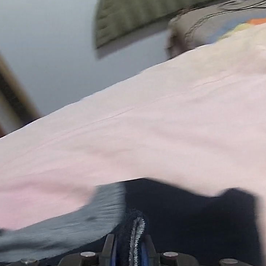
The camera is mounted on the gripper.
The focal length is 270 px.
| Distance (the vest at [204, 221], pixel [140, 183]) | 9.1 cm. |
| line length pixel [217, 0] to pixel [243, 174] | 129.2 cm. |
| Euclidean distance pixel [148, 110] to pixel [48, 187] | 19.5 cm. |
